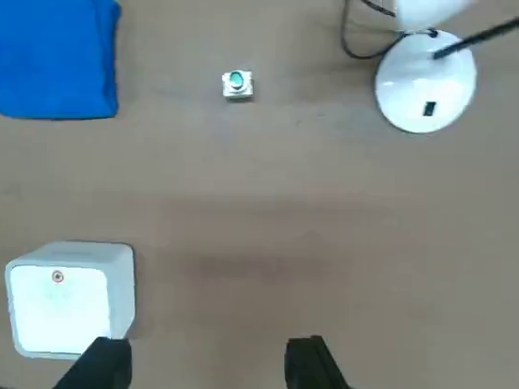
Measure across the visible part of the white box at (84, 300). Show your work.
True span ≈ 17.8 cm
Edge pixels: (8, 300), (134, 300)
Span in the image = 134 - 8 = 126 px
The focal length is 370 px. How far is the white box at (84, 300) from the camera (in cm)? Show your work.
Distance = focal length × true span / span in the image = 370 × 17.8 / 126 = 52.3 cm
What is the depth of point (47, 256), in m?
0.51
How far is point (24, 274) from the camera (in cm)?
48.9
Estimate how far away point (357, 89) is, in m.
0.53
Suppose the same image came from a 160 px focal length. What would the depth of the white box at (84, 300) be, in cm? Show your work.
Distance = focal length × true span / span in the image = 160 × 17.8 / 126 = 22.6 cm
